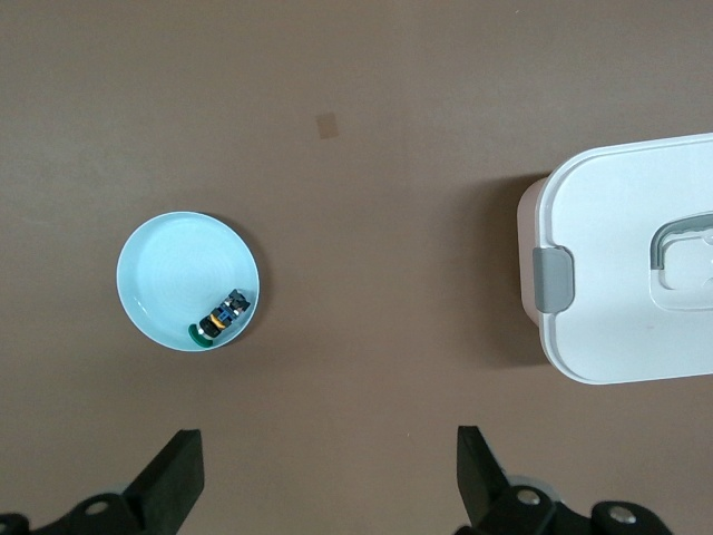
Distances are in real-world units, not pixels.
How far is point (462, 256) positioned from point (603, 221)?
187 mm

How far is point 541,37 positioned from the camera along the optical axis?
52.0 centimetres

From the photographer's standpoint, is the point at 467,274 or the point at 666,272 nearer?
the point at 666,272

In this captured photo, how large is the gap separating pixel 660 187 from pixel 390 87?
31.4 cm

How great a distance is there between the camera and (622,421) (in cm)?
60.4

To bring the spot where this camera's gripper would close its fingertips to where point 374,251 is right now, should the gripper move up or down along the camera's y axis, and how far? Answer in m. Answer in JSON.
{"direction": "up", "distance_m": 0.090}

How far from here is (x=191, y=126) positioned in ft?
1.77

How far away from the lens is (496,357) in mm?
589

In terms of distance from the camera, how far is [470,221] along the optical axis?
558mm

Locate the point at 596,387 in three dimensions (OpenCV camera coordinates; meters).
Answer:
(0.328, 0.159, 0.595)

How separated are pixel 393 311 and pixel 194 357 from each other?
280 mm

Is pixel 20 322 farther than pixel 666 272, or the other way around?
pixel 20 322

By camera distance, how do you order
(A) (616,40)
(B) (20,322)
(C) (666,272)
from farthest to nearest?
(B) (20,322)
(A) (616,40)
(C) (666,272)

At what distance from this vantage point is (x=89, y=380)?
59.8 centimetres

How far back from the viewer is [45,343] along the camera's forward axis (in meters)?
0.59

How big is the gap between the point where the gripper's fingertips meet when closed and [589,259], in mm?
350

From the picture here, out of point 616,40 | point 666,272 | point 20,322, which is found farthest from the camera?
point 20,322

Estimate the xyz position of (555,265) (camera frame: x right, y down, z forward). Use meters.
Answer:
(0.189, -0.006, 0.416)

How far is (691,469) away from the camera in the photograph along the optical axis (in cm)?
61.5

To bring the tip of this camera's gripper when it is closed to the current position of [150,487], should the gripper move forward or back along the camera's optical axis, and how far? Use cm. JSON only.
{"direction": "back", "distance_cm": 5.0}

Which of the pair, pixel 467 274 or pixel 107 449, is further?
pixel 107 449

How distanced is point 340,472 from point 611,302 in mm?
426

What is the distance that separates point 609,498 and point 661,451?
10.0 centimetres

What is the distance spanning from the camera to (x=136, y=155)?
1.792ft

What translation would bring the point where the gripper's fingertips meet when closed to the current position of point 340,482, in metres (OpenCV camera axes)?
(-0.018, 0.241, 0.459)

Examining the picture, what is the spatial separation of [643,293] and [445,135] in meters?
0.28

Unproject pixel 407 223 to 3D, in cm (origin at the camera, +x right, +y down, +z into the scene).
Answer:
(6.1, -6.3, 55.9)
